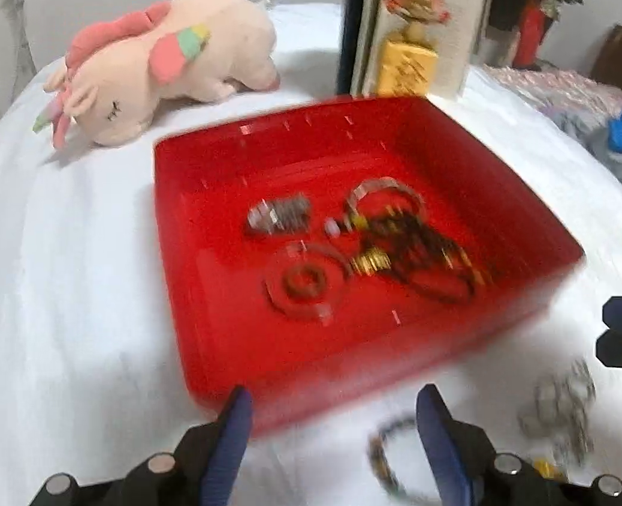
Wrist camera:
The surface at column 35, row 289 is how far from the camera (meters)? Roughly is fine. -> ~0.26 meters
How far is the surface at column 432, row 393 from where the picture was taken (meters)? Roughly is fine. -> ~0.10 meters
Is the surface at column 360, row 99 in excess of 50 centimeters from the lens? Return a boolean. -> false
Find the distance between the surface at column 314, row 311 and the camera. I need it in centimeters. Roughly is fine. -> ~24 centimeters
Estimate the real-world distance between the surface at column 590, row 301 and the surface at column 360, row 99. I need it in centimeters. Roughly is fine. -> ~27 centimeters
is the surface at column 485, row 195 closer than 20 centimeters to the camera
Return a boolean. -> false
